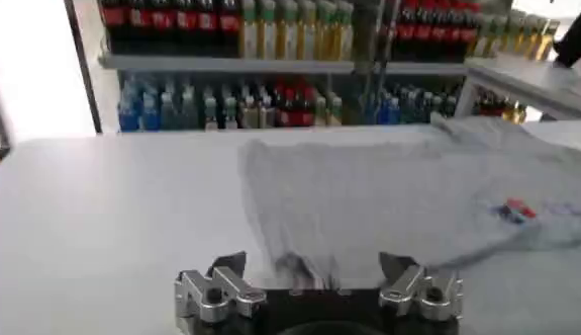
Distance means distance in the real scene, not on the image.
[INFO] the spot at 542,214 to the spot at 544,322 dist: 0.170 metres
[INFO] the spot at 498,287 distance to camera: 0.283 metres
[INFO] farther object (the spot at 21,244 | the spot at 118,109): The spot at 118,109
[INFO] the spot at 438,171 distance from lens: 0.454 metres
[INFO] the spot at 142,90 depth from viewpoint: 1.285 metres
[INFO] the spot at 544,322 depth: 0.256 metres
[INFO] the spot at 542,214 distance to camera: 0.381 metres
